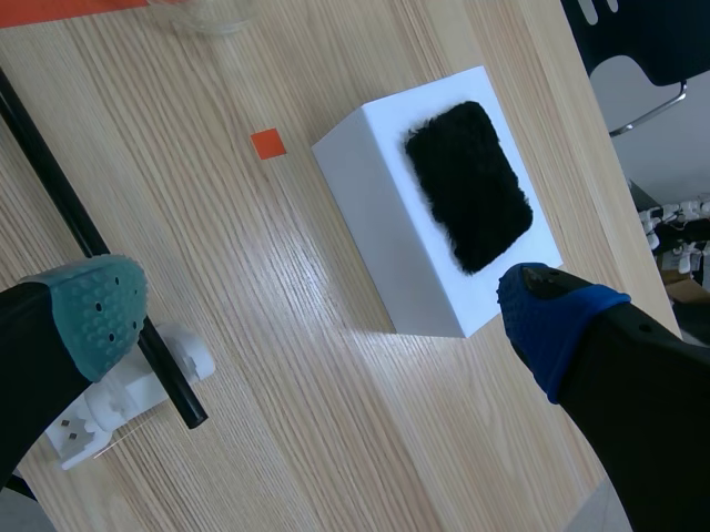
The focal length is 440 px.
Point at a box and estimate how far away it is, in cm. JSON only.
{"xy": [429, 298], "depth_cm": 27.8}
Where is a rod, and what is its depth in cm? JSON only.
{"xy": [13, 111], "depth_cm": 22.3}
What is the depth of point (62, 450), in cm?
22.5
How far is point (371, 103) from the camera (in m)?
0.249
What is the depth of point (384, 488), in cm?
32.1
